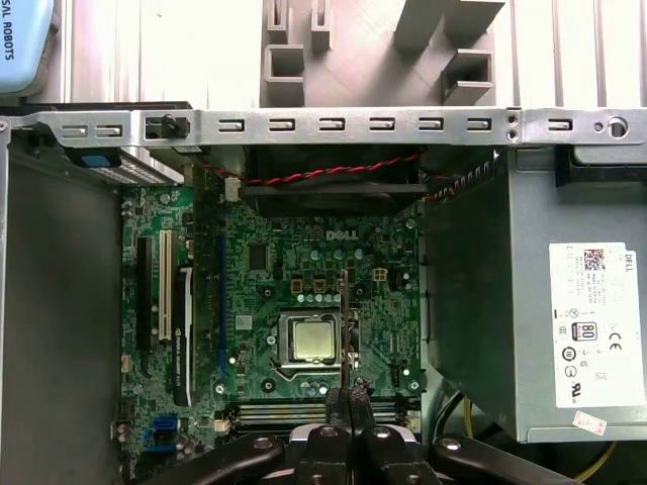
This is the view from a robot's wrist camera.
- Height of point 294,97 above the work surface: 0.8 inches
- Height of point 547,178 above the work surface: 6.1 inches
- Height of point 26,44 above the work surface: 1.2 inches
